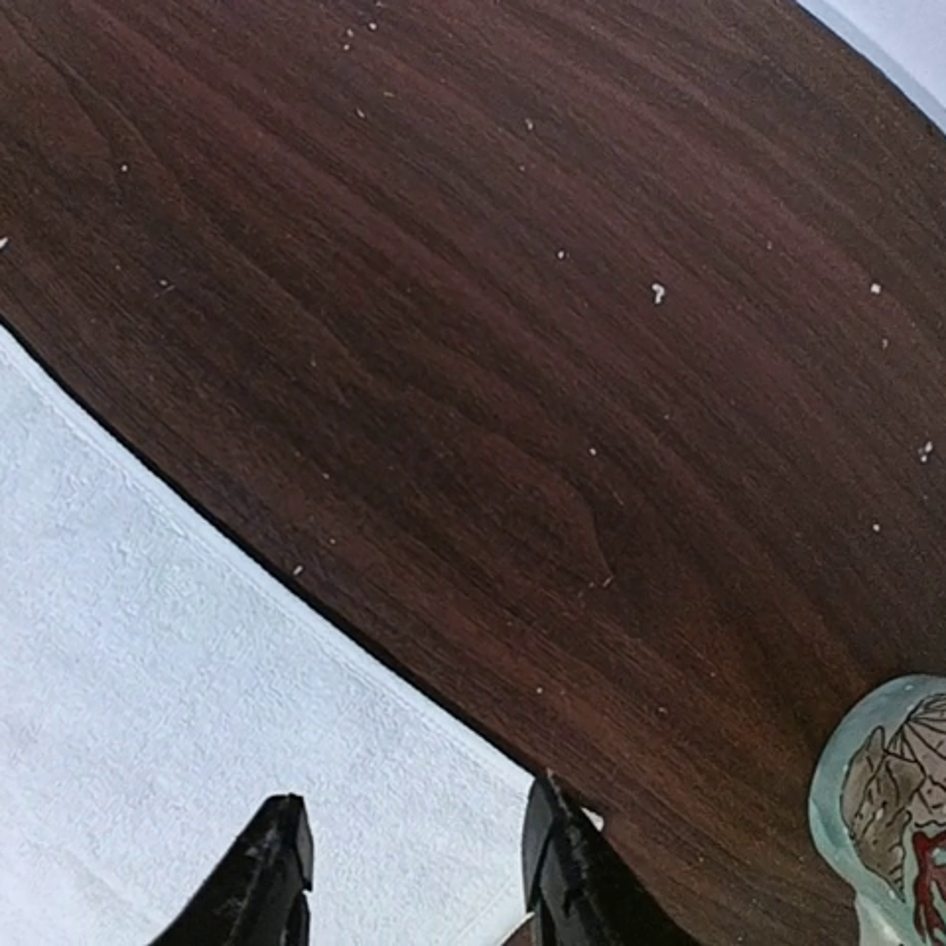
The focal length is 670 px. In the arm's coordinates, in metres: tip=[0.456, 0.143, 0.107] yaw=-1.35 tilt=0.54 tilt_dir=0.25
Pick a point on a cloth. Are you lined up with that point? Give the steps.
Cloth: at (42, 690)
Spot straight below the gripper: (425, 699)
Error right in the image: about -0.124 m
Error up in the image: about -0.004 m
Image right, in the arm's axes = (cos(yaw), sin(yaw)) = (cos(-1.35), sin(-1.35)) = (0.219, -0.976)
Image up, in the arm's axes = (-sin(yaw), cos(yaw)) = (0.976, 0.219)
Move = error right * image right + error up * image up = -0.124 * (0.219, -0.976) + (-0.004) * (0.976, 0.219) = (-0.031, 0.120) m
Goal = tip + move = (0.456, 0.143) + (-0.031, 0.120) = (0.425, 0.263) m
Distance to move = sqrt((-0.031)^2 + 0.120^2) = 0.124 m
Lined up (within 0.02 m)? 0.124 >= 0.02, so no
